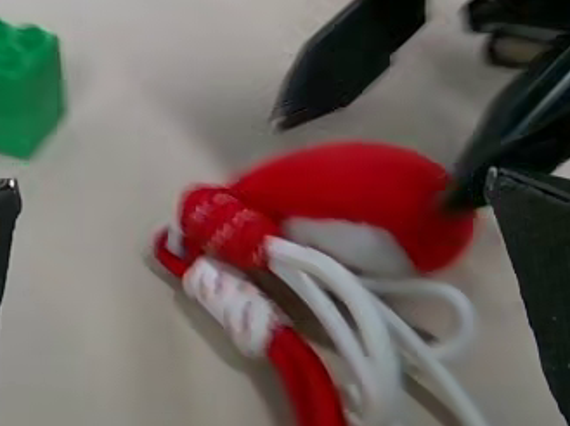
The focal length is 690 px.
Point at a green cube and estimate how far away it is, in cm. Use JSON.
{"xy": [6, 77], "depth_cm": 23.2}
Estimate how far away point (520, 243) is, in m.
0.093
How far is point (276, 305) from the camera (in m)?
0.191
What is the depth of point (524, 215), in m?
0.092
